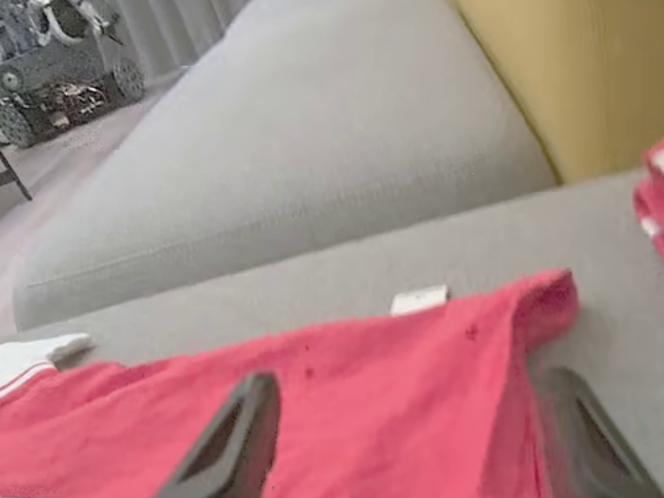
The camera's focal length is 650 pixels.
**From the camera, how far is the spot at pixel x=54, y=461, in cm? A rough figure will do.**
~28 centimetres.

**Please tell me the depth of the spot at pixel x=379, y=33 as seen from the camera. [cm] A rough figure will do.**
~100 centimetres.

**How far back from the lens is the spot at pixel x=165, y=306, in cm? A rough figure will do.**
~42 centimetres.

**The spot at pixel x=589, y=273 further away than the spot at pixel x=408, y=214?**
Nope.

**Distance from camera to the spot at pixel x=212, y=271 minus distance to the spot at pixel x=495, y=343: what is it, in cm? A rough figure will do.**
~38 centimetres.

